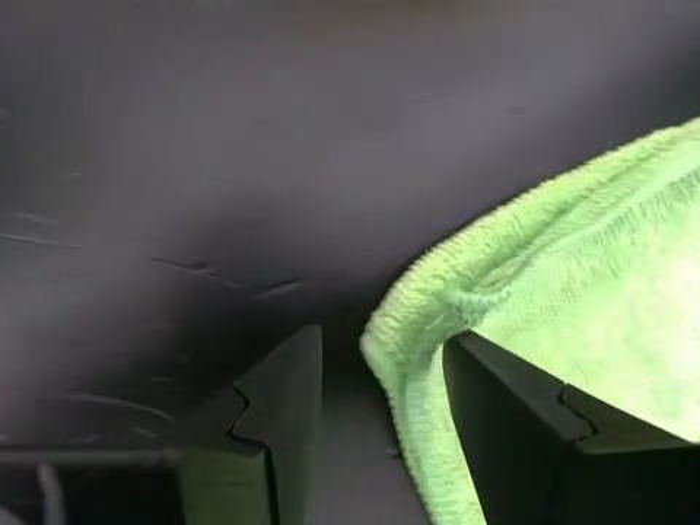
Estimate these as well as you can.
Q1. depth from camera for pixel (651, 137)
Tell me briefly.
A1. The camera sees pixel (651, 137) at a depth of 15 cm.

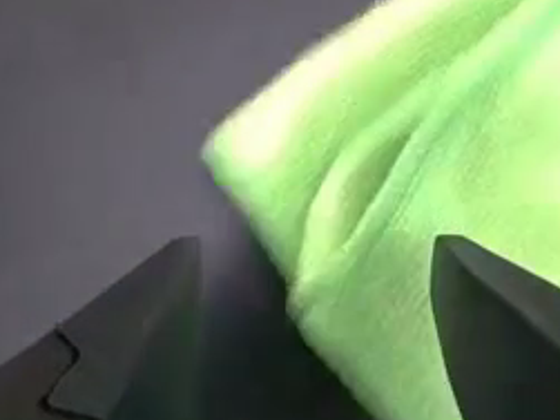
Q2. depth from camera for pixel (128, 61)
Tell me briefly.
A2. The camera sees pixel (128, 61) at a depth of 16 cm.

